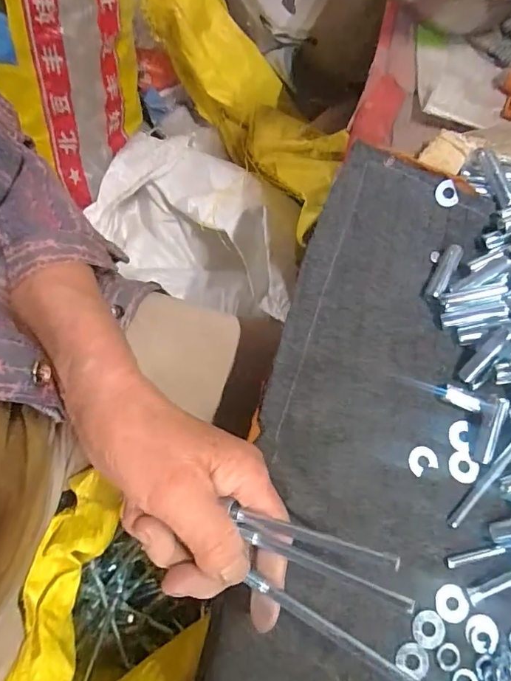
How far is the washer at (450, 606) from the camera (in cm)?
26.4
